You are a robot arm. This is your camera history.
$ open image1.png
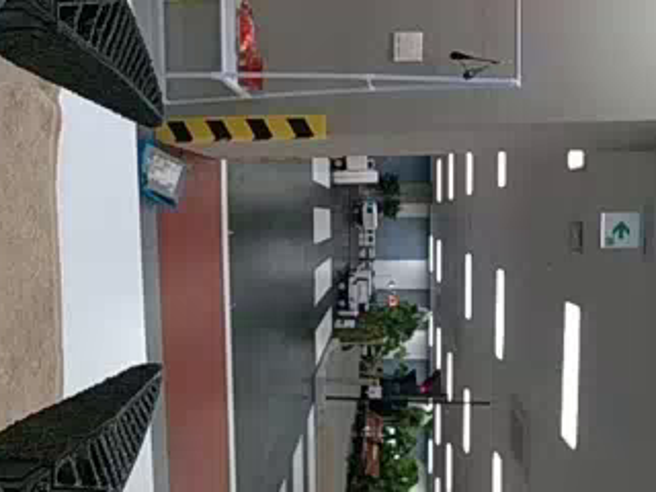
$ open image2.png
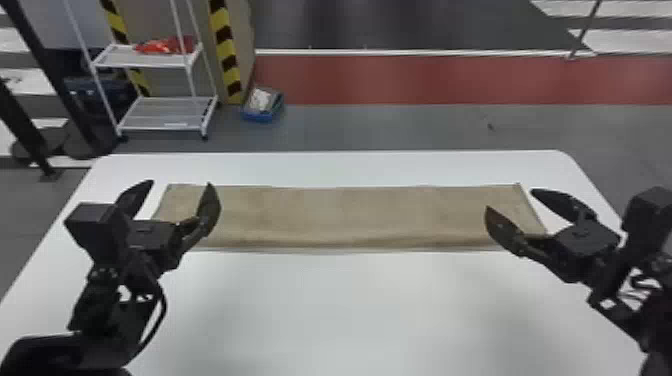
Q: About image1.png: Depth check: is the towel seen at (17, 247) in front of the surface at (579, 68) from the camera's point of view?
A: Yes.
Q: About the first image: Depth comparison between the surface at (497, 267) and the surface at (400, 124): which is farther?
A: The surface at (497, 267).
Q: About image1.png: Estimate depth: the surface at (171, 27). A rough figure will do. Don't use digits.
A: Seven feet.
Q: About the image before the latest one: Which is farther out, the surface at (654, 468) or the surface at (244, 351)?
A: The surface at (244, 351).
